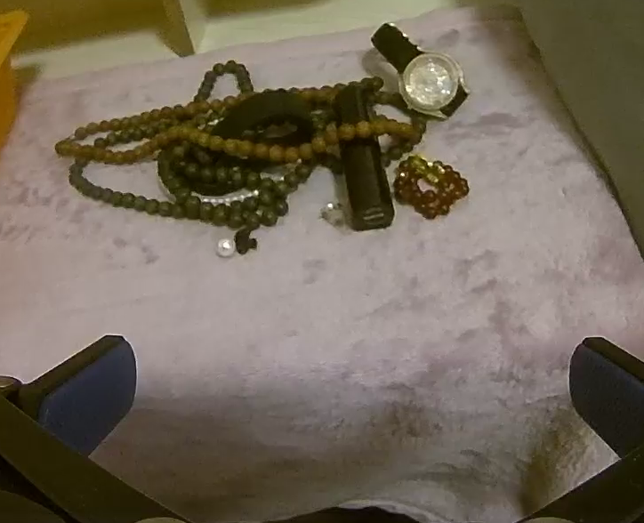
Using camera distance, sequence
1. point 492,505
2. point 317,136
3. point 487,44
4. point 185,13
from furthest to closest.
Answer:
1. point 185,13
2. point 487,44
3. point 317,136
4. point 492,505

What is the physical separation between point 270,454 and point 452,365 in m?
0.083

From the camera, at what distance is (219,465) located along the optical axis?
0.267 metres

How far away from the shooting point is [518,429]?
0.821 ft

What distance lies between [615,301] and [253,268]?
16.5 centimetres

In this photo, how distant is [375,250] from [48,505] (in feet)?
0.817

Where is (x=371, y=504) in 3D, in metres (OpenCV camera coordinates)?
(0.019, 0.100, 0.259)

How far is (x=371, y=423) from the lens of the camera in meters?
0.263

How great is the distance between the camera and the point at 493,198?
31.4 centimetres

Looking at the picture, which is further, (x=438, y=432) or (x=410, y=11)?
(x=410, y=11)

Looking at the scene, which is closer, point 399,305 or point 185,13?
point 399,305

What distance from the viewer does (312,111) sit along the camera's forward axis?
0.376 metres

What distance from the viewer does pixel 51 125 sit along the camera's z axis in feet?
1.364

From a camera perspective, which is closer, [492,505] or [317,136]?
[492,505]

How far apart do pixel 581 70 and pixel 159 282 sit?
0.236 m

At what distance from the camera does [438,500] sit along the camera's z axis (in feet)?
0.821

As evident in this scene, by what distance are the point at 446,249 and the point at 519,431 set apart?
92 millimetres

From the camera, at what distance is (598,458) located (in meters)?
0.236

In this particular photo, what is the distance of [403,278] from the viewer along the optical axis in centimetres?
29.2

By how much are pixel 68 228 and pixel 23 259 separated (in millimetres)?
31

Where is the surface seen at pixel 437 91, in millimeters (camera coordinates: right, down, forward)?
(63, -92, 348)

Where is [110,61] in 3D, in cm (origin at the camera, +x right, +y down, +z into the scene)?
(-16.4, -14.9, 47.2)

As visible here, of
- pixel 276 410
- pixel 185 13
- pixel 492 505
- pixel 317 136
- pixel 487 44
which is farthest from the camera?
pixel 185 13
